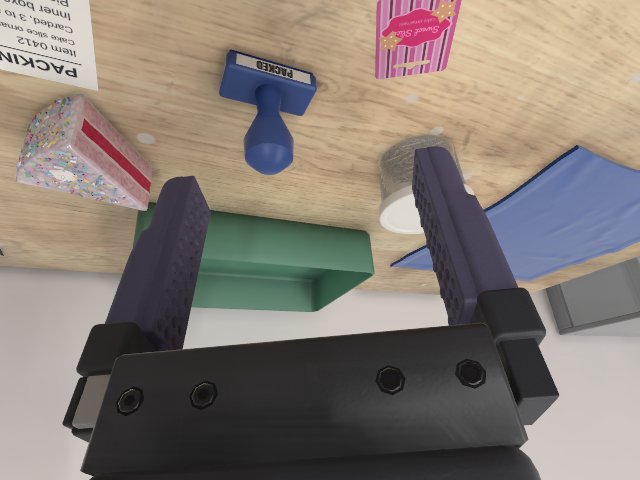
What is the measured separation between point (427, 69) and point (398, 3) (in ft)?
0.19

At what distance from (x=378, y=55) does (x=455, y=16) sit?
0.05 meters

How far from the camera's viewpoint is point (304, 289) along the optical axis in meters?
0.66

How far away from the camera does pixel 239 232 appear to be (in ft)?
1.44

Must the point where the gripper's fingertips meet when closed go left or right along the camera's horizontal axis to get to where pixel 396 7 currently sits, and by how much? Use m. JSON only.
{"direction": "right", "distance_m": 0.050}

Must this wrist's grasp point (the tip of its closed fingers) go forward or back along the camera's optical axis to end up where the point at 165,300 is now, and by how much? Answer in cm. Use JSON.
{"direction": "back", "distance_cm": 3.2}

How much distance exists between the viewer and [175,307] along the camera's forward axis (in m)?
0.10

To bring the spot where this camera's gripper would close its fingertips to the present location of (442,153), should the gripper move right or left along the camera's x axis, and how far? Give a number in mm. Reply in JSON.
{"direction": "right", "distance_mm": 41}

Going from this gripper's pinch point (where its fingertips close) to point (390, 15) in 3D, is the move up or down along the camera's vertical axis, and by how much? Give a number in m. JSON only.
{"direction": "up", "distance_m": 0.117}

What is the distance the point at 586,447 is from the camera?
83.3 centimetres

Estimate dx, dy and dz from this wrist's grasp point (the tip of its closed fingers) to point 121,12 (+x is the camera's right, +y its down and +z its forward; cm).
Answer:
(-10.9, -11.1, 9.7)

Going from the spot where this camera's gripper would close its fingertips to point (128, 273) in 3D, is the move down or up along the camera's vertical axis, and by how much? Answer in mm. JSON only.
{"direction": "down", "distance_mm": 28}

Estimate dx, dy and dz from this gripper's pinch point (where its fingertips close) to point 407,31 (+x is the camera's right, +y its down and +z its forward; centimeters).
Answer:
(6.0, -11.3, 12.0)

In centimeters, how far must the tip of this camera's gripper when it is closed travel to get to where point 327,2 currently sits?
15.5

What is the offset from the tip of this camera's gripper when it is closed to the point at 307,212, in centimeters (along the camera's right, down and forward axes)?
(-1.0, -1.3, 33.2)

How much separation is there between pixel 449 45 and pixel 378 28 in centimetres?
5.2

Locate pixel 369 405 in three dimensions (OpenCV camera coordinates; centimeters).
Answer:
(0.8, 2.6, 6.2)

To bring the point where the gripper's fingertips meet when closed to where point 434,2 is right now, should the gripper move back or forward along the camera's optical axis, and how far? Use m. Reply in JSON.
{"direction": "forward", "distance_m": 0.103}

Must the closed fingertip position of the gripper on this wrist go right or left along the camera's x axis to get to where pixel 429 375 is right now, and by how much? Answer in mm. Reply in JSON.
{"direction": "right", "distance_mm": 22}

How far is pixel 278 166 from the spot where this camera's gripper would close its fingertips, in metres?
0.12
